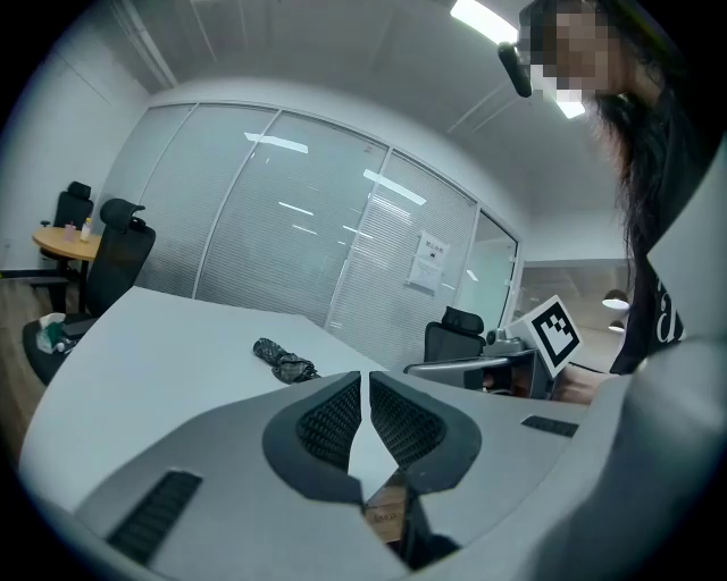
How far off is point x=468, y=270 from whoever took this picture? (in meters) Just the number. 1.618
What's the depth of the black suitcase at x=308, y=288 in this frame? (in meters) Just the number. not found
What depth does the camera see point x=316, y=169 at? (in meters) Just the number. 1.140
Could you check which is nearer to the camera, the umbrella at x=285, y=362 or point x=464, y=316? umbrella at x=285, y=362
